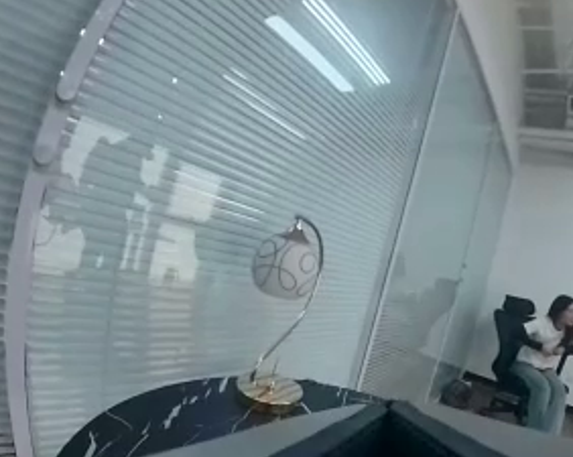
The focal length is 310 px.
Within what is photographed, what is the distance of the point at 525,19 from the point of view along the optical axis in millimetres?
1806

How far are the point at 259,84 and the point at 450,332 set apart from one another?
1.997 meters

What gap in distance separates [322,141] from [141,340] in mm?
635

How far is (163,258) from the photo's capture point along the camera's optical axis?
61.4 centimetres

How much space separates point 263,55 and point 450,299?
68.51 inches

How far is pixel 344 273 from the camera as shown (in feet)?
3.223

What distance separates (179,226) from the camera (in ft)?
2.056

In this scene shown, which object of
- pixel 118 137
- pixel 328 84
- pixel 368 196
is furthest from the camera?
pixel 368 196

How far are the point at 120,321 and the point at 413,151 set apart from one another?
1.108 m

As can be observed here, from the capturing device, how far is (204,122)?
620 mm

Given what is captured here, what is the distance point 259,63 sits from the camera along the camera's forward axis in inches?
26.16

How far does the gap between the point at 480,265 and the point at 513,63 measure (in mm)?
1762

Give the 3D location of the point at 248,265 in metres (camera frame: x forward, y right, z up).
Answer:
(0.742, -0.089, -0.085)

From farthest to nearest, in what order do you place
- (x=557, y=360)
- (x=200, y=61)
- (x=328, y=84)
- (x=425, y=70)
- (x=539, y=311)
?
1. (x=539, y=311)
2. (x=557, y=360)
3. (x=425, y=70)
4. (x=328, y=84)
5. (x=200, y=61)

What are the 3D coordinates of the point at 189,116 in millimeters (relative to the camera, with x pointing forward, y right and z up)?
(599, -191, 212)

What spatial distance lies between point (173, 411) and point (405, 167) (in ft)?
3.516

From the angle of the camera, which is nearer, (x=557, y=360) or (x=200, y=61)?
(x=200, y=61)

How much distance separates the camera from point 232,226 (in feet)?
2.307

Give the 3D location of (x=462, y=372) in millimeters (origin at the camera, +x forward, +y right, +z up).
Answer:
(2424, 1619, -1423)

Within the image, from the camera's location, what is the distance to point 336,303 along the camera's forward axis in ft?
3.227

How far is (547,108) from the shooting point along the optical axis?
2225mm

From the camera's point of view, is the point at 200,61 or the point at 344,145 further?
the point at 344,145

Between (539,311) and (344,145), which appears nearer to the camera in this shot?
(344,145)
